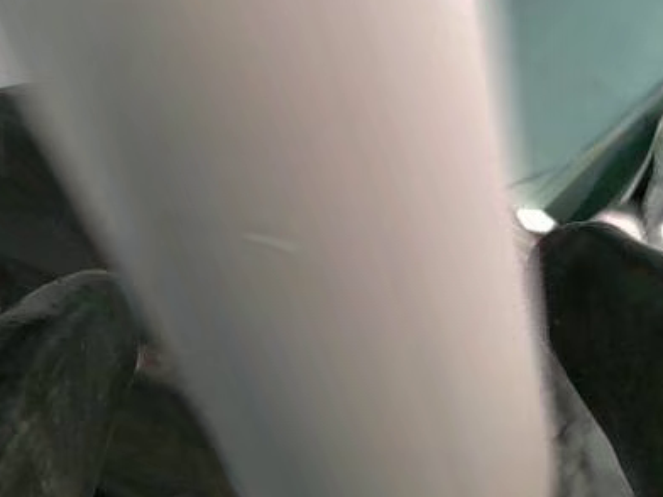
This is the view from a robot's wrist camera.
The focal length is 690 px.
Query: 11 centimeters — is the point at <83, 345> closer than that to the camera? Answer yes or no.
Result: yes
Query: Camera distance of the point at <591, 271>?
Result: In this image, the depth of the point at <591, 271> is roughly 8.9 centimeters.
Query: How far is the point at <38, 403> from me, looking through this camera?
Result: The point at <38, 403> lies at roughly 6.6 centimeters from the camera.
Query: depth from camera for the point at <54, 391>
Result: The point at <54, 391> lies at roughly 7.0 centimeters from the camera.
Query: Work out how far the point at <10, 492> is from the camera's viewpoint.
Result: From the viewpoint of this photo, the point at <10, 492> is 6.3 centimeters away.
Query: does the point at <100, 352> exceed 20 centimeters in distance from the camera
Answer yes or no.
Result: no
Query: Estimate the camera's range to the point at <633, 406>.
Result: The estimated depth of the point at <633, 406> from the camera is 8.2 centimeters.
